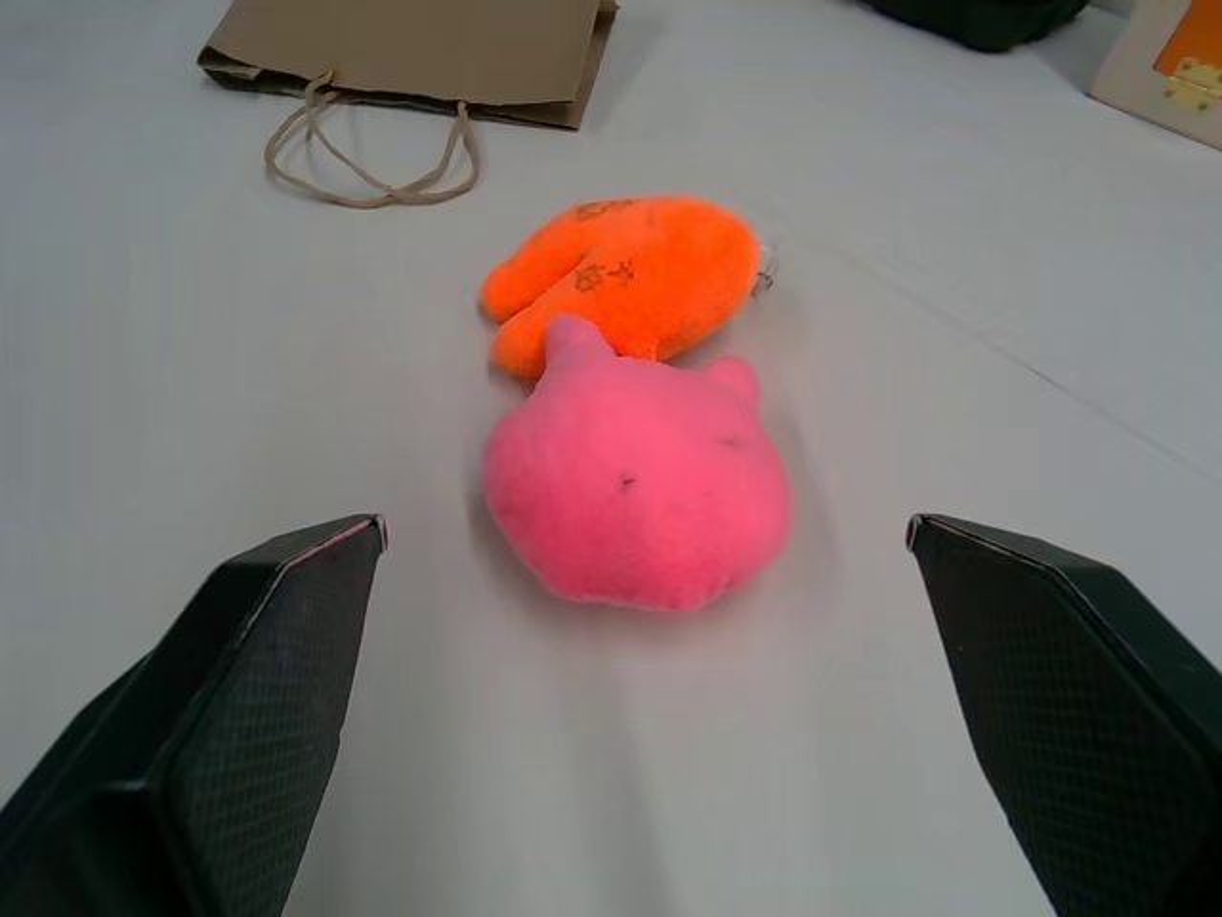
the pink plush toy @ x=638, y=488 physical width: 8.4 centimeters
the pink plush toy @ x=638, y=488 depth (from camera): 19.0 centimeters
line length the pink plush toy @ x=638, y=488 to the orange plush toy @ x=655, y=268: 9.6 centimeters
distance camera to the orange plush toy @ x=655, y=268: 25.4 centimeters
